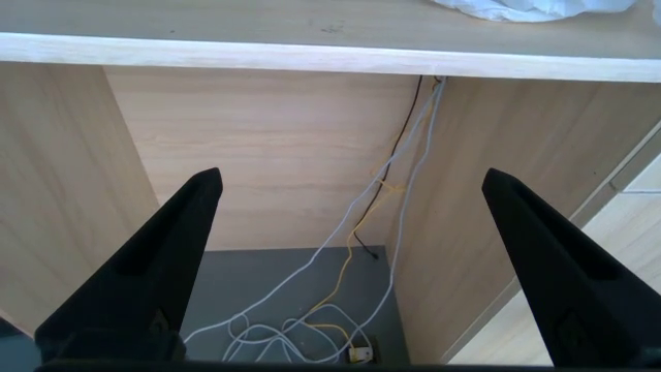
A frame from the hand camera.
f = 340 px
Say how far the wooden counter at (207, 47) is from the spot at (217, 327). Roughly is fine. roughly 1.07 m
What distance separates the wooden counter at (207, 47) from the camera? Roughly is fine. roughly 0.23 m
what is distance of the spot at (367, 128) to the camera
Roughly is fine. roughly 0.94 m
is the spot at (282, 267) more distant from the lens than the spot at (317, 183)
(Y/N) Y
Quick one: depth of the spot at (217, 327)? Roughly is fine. roughly 1.12 m
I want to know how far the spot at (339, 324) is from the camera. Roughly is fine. roughly 1.14 m
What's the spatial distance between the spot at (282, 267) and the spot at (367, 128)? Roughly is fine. roughly 0.62 m
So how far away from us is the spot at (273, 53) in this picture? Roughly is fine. roughly 0.24 m
